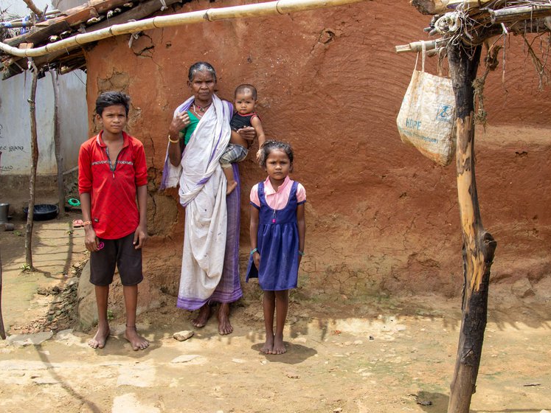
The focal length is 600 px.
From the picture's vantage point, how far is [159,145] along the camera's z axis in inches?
183

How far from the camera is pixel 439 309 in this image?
181 inches

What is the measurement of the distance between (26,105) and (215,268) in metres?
7.69

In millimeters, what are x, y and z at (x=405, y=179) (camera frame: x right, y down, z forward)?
(1008, -209, 4648)

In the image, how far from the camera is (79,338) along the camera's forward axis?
14.1 ft

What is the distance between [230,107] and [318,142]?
73 cm

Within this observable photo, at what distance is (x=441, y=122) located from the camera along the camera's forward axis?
2.77m

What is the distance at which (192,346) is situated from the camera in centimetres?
416

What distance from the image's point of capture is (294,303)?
15.4 ft

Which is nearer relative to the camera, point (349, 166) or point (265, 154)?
point (265, 154)

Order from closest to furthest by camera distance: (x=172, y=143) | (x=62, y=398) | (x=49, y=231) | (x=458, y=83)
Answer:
(x=458, y=83) → (x=62, y=398) → (x=172, y=143) → (x=49, y=231)

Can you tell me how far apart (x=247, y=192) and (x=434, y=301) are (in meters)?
1.70

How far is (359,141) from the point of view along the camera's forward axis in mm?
4604

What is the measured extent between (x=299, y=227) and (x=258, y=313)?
1.00 metres

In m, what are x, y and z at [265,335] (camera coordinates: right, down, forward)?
(-0.07, 0.91, 4.19)

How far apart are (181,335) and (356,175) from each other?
1.79m

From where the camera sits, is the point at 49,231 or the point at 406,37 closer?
the point at 406,37

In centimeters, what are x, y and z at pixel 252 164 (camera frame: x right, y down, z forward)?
(-18, -33, 471)

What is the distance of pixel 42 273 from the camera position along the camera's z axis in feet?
22.4

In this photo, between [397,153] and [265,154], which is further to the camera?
[397,153]

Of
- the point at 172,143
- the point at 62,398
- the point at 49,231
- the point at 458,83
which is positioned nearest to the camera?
the point at 458,83

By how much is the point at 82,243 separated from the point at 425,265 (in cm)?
512

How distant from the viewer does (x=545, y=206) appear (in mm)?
4718
